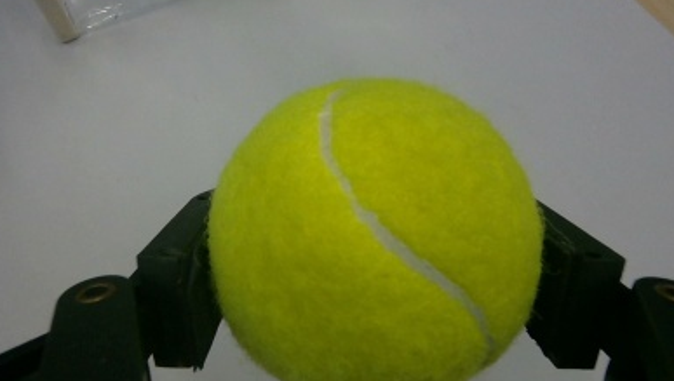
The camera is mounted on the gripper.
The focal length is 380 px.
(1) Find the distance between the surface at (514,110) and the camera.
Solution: 230 millimeters.
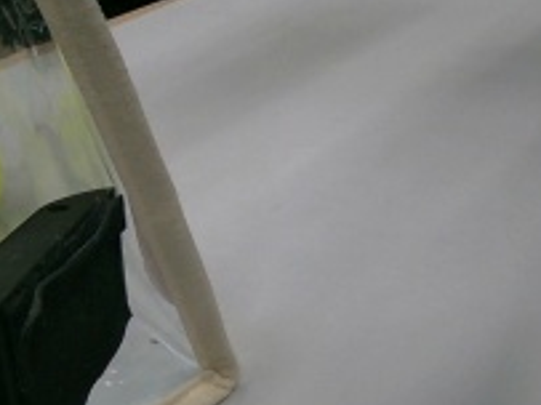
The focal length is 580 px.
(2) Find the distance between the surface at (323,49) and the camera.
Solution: 399 millimeters.
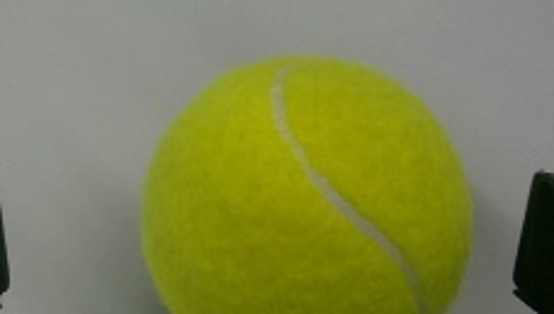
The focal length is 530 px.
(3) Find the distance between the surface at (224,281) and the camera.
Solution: 84 millimeters.
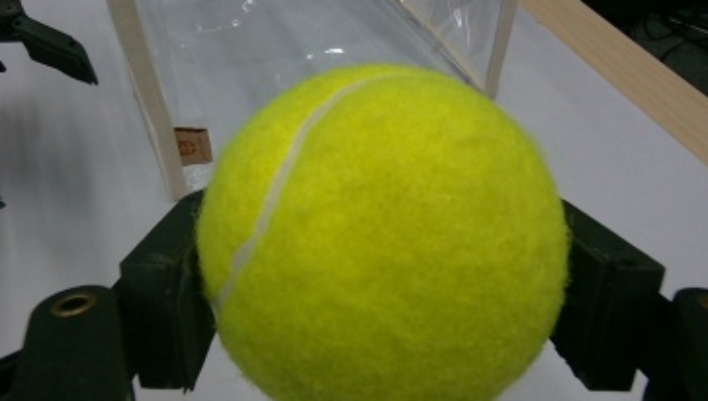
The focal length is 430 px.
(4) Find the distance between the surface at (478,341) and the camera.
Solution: 62 millimeters.
